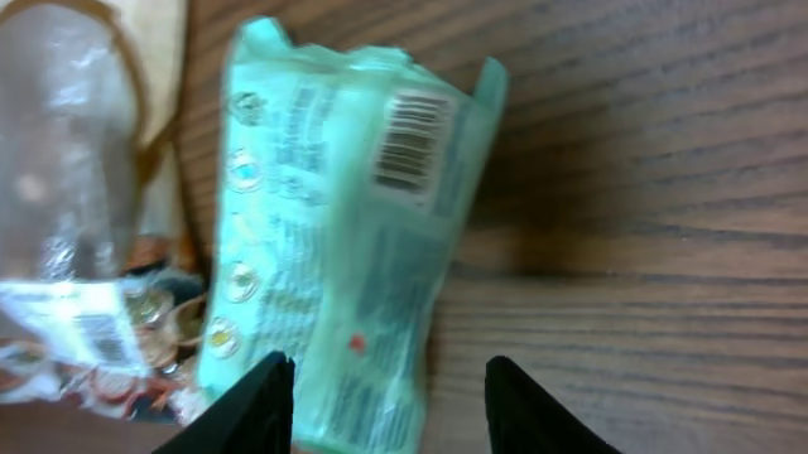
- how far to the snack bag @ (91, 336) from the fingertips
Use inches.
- approximately 4.5 in
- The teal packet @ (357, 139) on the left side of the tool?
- yes
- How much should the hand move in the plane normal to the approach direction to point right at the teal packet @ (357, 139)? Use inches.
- 0.4 in left / 1.9 in up
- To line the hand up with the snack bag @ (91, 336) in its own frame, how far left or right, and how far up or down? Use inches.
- 4.2 in left / 0.9 in down
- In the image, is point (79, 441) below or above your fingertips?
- below
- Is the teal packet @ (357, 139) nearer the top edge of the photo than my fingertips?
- yes
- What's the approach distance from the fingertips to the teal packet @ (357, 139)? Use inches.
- approximately 1.1 in
